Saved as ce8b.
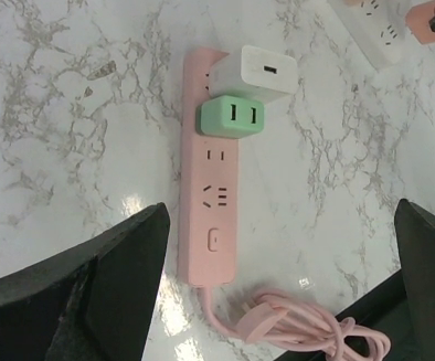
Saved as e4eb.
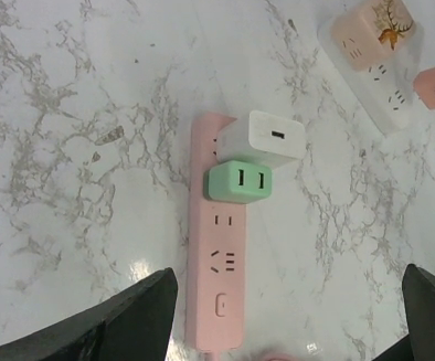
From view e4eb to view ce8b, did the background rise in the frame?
Yes.
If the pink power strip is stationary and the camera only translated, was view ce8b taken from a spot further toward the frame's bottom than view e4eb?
Yes.
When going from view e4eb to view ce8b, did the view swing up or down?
Down.
